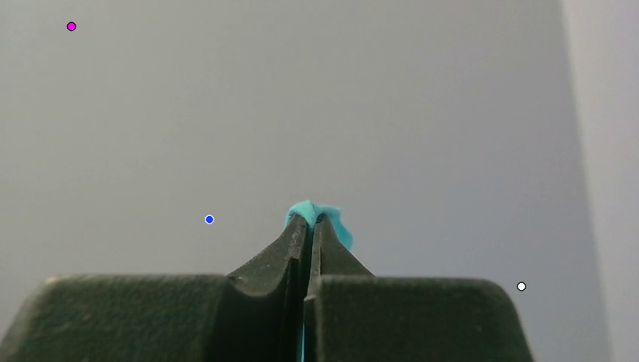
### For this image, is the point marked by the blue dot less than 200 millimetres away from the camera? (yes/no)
no

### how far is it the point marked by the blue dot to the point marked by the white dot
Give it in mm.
394

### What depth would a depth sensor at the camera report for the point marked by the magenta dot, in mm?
445

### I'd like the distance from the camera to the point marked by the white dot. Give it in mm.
370

